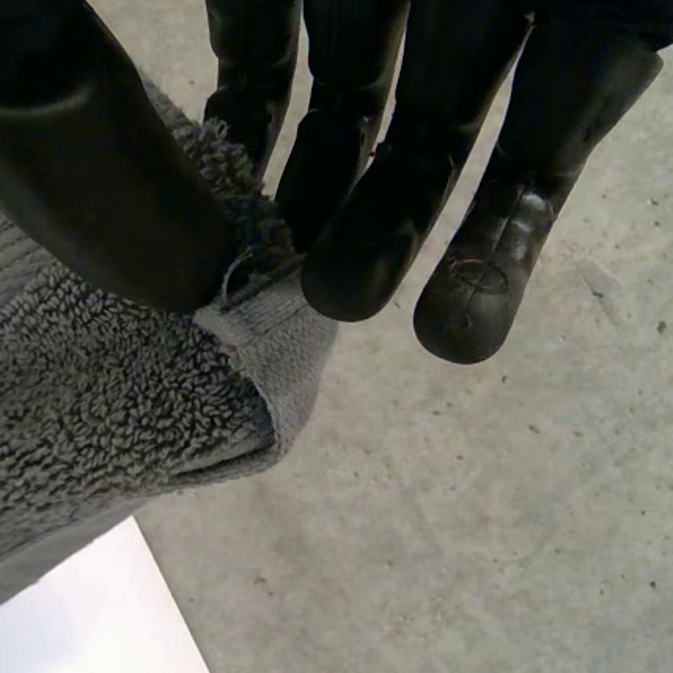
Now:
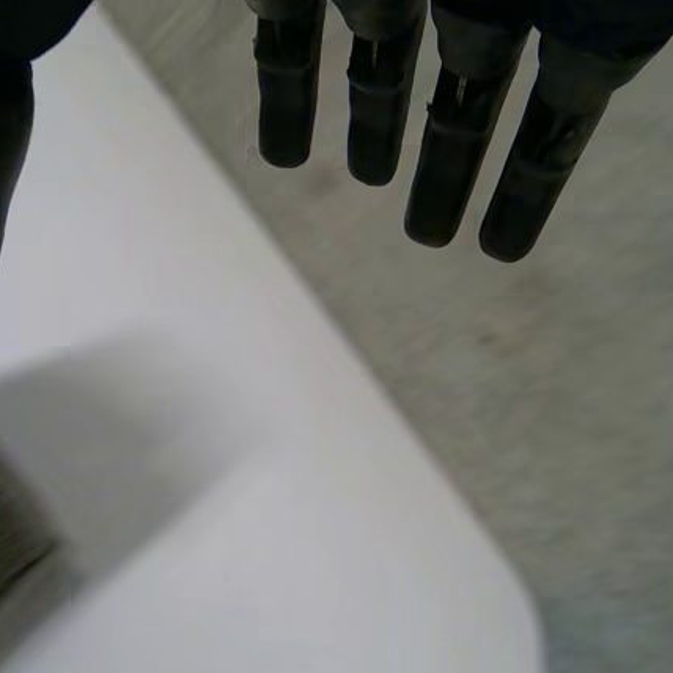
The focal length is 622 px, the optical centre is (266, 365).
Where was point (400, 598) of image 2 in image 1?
out of view
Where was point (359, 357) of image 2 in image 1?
[164, 577]
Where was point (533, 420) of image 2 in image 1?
[286, 651]
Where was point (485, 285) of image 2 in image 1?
[260, 538]
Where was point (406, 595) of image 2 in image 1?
out of view
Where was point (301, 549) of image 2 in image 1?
out of view
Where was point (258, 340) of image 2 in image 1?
[63, 569]
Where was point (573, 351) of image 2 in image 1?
[316, 600]
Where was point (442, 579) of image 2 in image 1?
out of view
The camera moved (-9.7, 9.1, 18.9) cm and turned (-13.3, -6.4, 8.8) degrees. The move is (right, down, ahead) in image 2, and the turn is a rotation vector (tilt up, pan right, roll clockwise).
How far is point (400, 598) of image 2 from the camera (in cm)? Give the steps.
In image 1: out of view, so can't triangulate
Depth by eye ≈ 39.1 cm
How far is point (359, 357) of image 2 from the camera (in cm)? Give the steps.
In image 1: (164, 577)
Lens distortion: small
With the camera's turn undone = (164, 577) rotated by (13.3, 6.4, -8.8) degrees = (259, 431)
Disparity in x = 259 − 359 = -100 px
Pixels from centre = 259 − 266 = -7 px
Depth = (focal length × move right − pixels from centre × move ahead) / disparity = (622 × (-9.7) − (-7) × 18.9) / (-100) = (-6033.4 − (-132.3)) / (-100) = -5901.1 / (-100) = 59.0 cm
